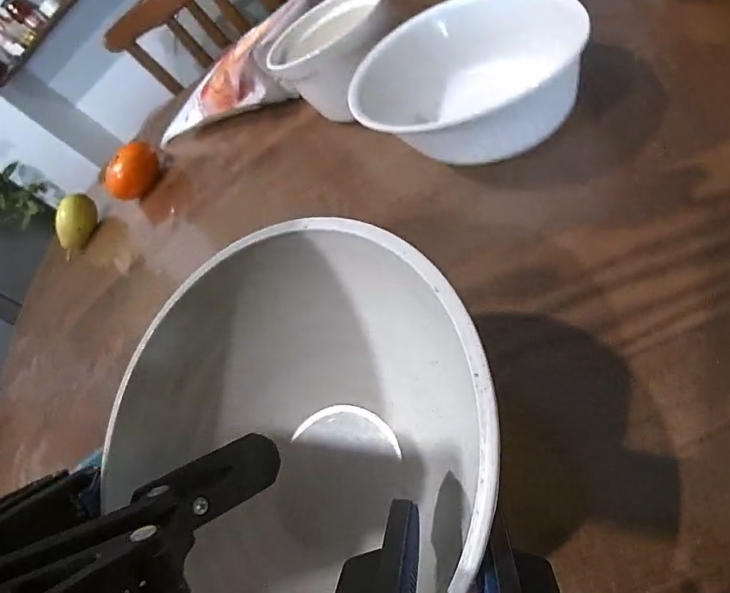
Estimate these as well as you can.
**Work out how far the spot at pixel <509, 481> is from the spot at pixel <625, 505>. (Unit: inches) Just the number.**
1.6

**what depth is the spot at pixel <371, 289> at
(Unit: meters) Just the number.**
0.148

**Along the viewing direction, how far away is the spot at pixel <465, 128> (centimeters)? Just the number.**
18.4

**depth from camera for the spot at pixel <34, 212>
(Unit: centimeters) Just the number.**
127.1

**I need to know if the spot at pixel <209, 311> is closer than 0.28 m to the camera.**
yes

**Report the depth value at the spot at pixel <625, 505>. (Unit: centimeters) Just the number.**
12.6

